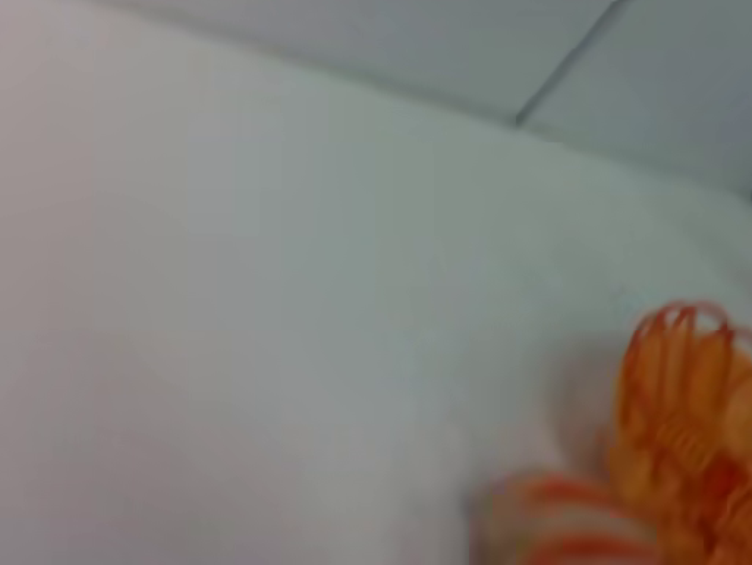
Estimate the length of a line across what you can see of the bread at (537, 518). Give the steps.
Actual span ≈ 5.0 cm
Edges: (471, 518), (631, 518)
Span in pixels = 631 − 471 = 160 px
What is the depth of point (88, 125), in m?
0.300
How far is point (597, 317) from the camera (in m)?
0.458
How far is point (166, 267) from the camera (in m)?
0.272
